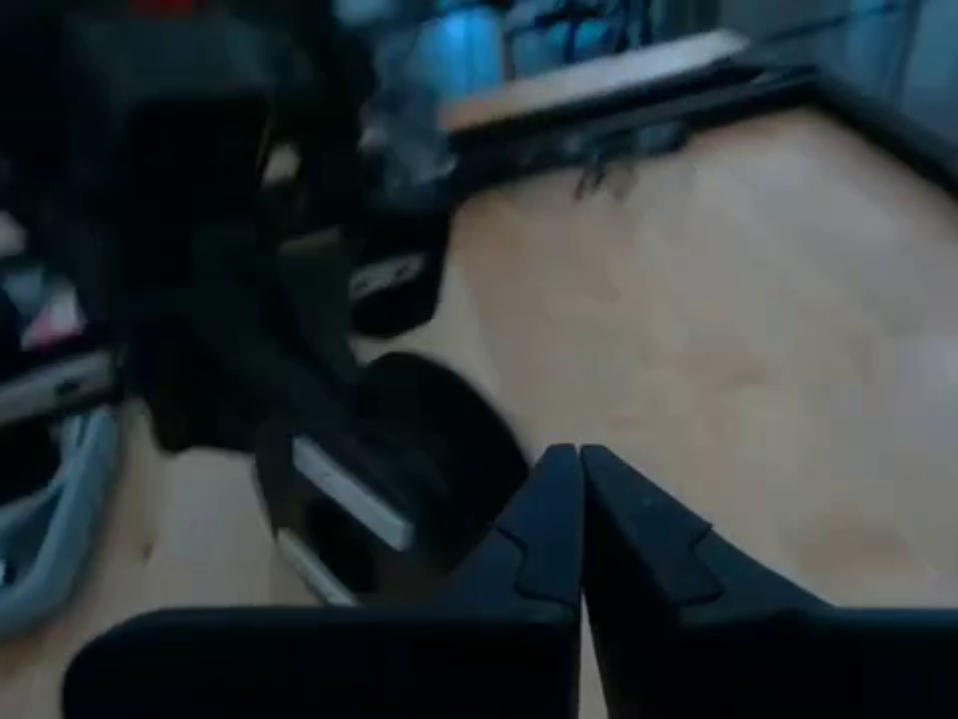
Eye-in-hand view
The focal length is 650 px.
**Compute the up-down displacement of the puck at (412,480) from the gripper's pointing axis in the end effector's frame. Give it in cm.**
Down by 1.6 centimeters.

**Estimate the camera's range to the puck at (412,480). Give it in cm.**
13.7 centimeters.

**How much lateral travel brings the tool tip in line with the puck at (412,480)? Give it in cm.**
Left by 3.2 centimeters.

